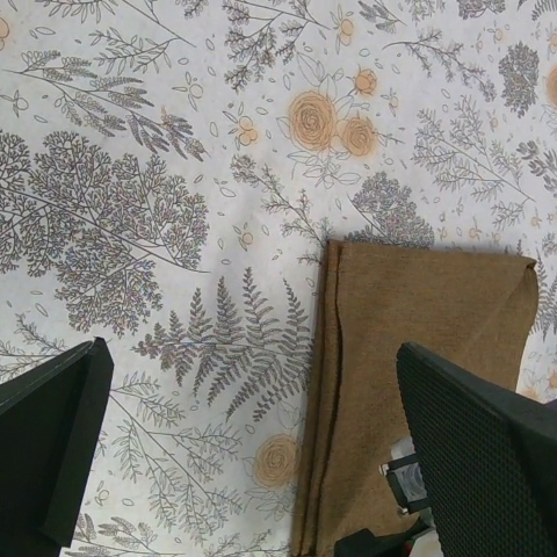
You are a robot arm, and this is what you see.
<question>To move the cloth located at <451, 301> off the picture by the shortest route, should it be slid left or right?</question>
<answer>right</answer>
<question>Should someone behind the camera, looking the same way, grab the floral table cover located at <69, 171> with their right or left hand if they want to reach across their body?</question>
<answer>right</answer>
<question>In a per-half count of items, which half's total, left or right, does the floral table cover located at <69, 171> add to?</question>
<answer>left</answer>
